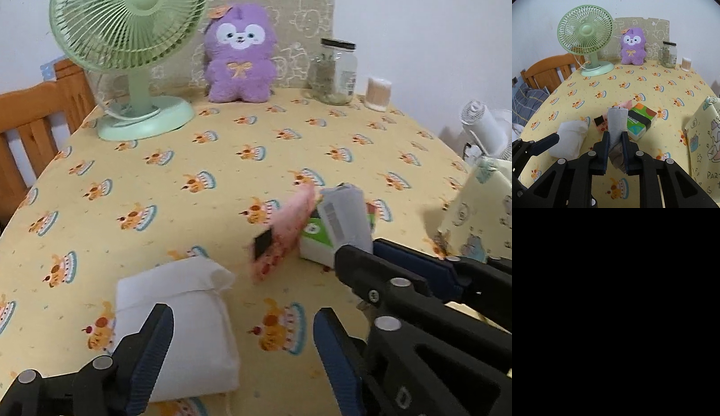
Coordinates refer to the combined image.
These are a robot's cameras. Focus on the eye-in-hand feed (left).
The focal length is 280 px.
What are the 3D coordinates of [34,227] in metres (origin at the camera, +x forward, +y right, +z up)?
(0.225, -0.237, -0.013)

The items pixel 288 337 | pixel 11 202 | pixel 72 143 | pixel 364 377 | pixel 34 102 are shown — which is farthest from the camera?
pixel 11 202

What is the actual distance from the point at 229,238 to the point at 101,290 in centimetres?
11.1

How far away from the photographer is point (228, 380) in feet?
0.400

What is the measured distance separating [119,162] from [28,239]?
153mm

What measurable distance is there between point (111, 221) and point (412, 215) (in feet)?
1.006

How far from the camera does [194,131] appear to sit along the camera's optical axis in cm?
39.5

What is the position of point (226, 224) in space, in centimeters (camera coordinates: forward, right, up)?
(23.8, -2.6, -1.4)

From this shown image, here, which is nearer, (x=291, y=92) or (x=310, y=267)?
(x=310, y=267)

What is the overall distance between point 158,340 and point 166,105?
1.419 feet

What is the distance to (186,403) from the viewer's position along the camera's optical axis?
0.122 m

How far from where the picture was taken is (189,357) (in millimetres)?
124

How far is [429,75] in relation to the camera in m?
0.611

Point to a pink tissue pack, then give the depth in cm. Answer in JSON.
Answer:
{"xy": [285, 233], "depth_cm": 19.6}

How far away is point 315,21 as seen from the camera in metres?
0.512

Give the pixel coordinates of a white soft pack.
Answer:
[177, 320]

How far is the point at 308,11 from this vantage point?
496 mm

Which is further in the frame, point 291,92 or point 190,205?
point 291,92

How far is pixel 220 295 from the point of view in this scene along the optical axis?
0.516 ft
